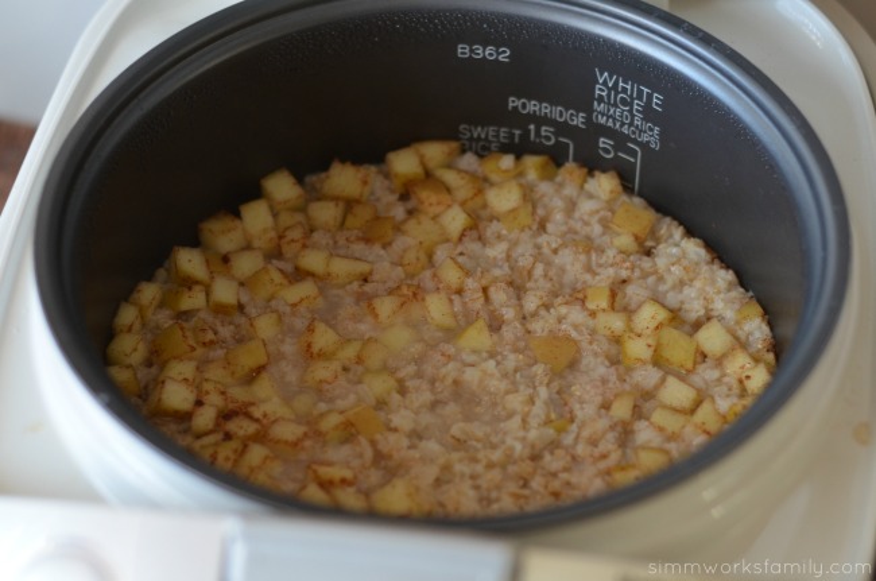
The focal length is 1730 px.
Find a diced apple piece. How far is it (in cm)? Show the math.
Location: (259, 224)
Opposite edges: (251, 201), (270, 251)
Apparent size = √((270 - 251)² + (251 - 201)²) = 53 px
Actual size ≈ 1.6 cm
Distance from the camera = focal length · actual size / apparent size = 1730 · 1.6 / 53 = 52.2 cm
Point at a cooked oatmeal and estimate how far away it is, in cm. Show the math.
Location: (441, 336)
Opposite edges: (112, 341), (770, 336)
Apparent size = √((770 - 112)² + (341 - 336)²) = 658 px
Actual size ≈ 18.5 cm
Distance from the camera = focal length · actual size / apparent size = 1730 · 18.5 / 658 = 48.6 cm
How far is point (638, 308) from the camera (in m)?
0.49
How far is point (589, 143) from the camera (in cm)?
52.5
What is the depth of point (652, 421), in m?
0.47
